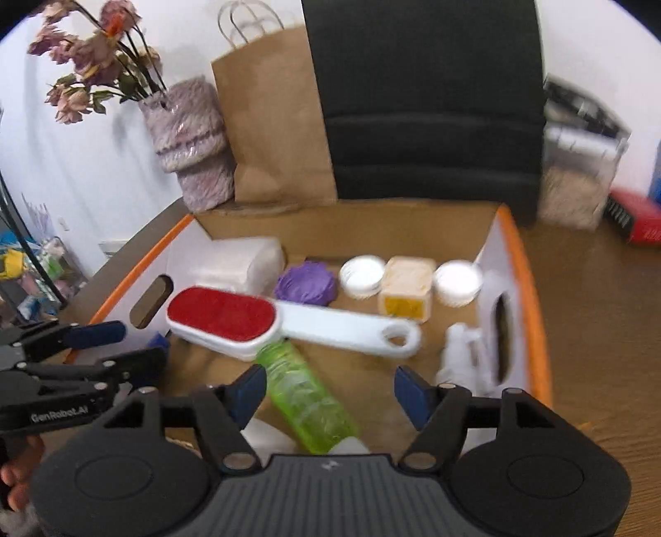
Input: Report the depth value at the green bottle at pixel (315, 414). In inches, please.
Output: Around 6.9 inches
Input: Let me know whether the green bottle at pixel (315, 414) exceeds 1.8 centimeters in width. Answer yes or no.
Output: Yes
